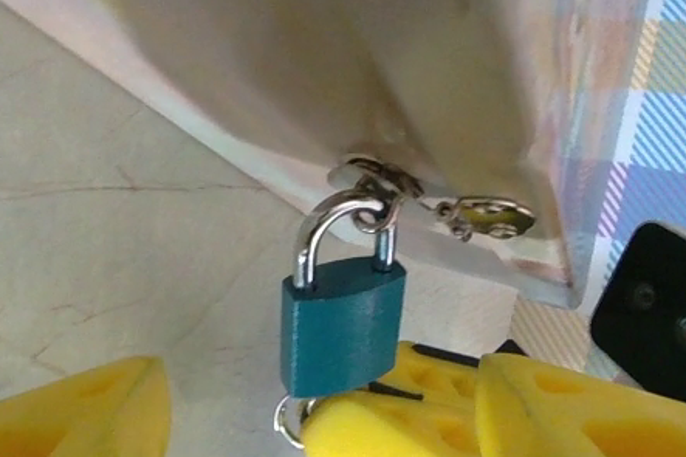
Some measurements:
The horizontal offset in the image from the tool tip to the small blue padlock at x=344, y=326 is 0.5 centimeters right.
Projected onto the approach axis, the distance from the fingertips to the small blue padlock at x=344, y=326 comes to 2.1 centimeters.
